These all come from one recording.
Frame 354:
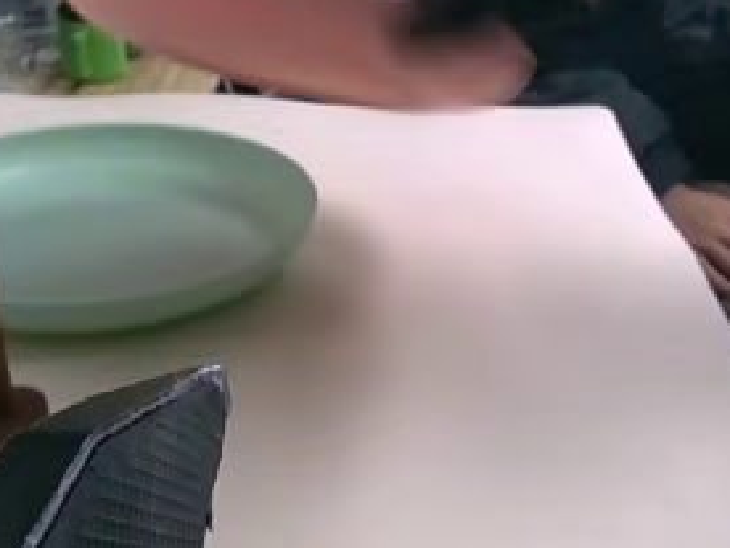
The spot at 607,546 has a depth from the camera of 31.9 cm.
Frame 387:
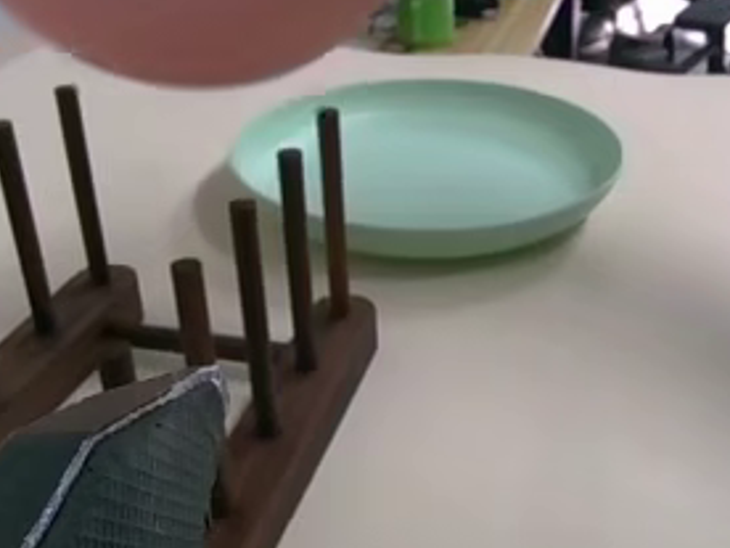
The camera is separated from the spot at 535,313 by 41.5 cm.
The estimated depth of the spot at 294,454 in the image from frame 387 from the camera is 32.5 cm.
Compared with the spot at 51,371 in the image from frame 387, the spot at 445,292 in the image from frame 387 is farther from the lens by 6.3 cm.
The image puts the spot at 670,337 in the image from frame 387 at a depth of 39.5 cm.
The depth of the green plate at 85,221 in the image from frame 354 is 53.0 cm.
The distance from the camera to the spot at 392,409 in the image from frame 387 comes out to 36.4 cm.
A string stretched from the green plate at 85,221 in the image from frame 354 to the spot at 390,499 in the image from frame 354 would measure 25.7 cm.
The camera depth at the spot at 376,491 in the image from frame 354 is 34.4 cm.
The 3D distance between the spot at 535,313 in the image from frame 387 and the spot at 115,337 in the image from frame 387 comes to 16.1 cm.
